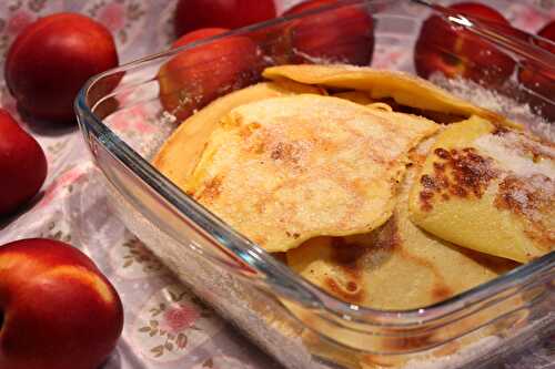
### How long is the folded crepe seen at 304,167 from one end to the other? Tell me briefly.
13.6 centimeters, roughly.

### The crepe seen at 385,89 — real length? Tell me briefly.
14.8 centimeters.

